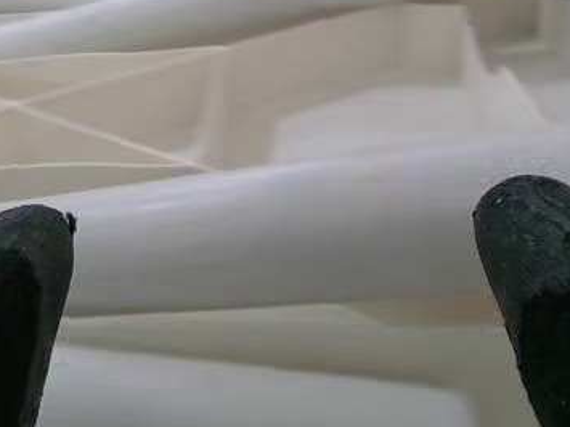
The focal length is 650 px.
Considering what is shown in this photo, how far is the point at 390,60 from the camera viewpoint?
0.317 metres

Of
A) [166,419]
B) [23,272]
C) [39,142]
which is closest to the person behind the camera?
[23,272]

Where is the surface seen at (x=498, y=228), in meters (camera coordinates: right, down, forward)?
(0.030, 0.002, 0.096)

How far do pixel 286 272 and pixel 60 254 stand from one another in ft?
0.221

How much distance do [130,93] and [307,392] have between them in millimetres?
183

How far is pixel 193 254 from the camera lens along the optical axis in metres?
0.149

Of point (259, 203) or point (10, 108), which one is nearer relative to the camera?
point (259, 203)

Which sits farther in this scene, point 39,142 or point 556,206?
point 39,142

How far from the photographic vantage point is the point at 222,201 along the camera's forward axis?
0.493ft

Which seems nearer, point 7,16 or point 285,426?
point 285,426

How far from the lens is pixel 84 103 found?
0.271 metres

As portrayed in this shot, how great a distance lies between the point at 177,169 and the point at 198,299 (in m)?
0.065

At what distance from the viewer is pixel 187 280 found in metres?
0.151

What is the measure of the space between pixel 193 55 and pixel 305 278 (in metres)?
0.181

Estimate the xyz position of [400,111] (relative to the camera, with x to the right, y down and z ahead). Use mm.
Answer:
(49, -44, 282)

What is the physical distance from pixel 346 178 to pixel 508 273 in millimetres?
60

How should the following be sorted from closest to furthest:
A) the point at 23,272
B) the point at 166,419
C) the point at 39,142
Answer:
1. the point at 23,272
2. the point at 166,419
3. the point at 39,142

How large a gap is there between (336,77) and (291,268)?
0.180 metres

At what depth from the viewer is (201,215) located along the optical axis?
0.150 meters

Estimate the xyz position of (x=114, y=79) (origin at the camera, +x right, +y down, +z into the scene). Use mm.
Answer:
(-78, -61, 284)

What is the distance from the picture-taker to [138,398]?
12.7 cm

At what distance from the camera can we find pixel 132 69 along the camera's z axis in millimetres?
296

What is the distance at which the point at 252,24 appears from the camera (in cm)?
32.4
